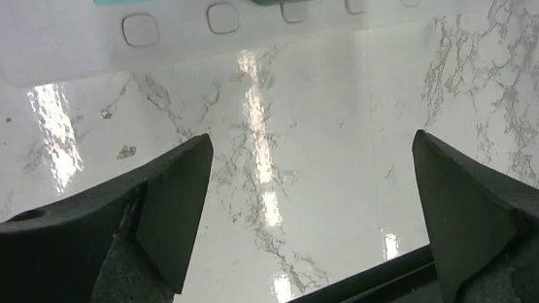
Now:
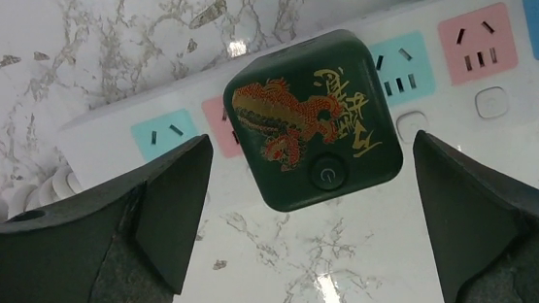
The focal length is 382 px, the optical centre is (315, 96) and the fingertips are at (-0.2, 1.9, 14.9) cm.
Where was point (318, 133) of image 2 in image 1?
out of view
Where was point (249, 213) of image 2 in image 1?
[177, 87]
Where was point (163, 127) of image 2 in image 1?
out of view
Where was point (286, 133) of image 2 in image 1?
out of view
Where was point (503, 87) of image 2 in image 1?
out of view
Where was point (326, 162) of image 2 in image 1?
out of view
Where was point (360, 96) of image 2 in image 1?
out of view
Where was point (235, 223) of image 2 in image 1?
[157, 100]
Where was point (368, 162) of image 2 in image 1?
out of view
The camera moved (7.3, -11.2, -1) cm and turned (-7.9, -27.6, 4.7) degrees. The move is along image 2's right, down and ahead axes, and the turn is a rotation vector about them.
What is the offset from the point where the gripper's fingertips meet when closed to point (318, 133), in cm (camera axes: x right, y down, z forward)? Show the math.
Match in image 1: out of view, so can't triangulate
Estimated depth ~ 13.7 cm
Right of the camera = (x - centre x) * depth / focal length = (318 - 315) * 13.7 / 382 = 0.1 cm
Down from the camera = (y - centre y) * depth / focal length = (133 - 96) * 13.7 / 382 = 1.3 cm
Offset = (right, down, depth) - fingertips = (0.1, 1.3, 13.7) - (-0.2, 1.9, 14.9) = (0.3, -0.6, -1.2) cm
Between the fingers? maybe
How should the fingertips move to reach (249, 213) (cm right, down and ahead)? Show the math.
Match in image 1: (177, 87)
Lens distortion: small
Without the rotation = (177, 87) rotated by (7.9, 27.6, -4.7) degrees = (364, 38)
Disparity in y = 38 - 213 = -175 px
Pixels from centre = 38 - 96 = -58 px
Depth = (focal length * move down - pixels from centre * move ahead) / disparity = (382 * (-11.2) - (-58) * (-1)) / (-175) = (-4278.4 - 58) / (-175) = -4336.4 / (-175) = 24.8 cm
Right of the camera = (x - centre x) * depth / focal length = (249 - 315) * 24.8 / 382 = -4.3 cm
Down from the camera = (y - centre y) * depth / focal length = (213 - 96) * 24.8 / 382 = 7.6 cm
Offset = (right, down, depth) - fingertips = (-4.3, 7.6, 24.8) - (-0.2, 1.9, 14.9) = (-4.1, 5.7, 9.9) cm
Between the fingers? no
